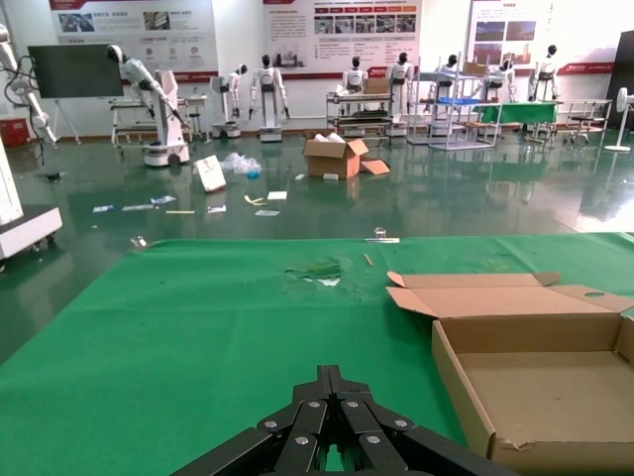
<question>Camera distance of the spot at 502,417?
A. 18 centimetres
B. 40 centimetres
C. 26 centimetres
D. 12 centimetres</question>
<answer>B</answer>
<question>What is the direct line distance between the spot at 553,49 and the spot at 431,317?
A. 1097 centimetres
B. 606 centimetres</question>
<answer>B</answer>
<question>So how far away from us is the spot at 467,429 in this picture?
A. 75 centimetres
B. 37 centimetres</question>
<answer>B</answer>
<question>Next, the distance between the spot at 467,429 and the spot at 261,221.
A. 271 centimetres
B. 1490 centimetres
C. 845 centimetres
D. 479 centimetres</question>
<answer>A</answer>
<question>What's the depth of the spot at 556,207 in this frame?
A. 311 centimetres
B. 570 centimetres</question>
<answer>A</answer>
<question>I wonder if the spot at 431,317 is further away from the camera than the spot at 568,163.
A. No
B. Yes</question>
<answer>A</answer>
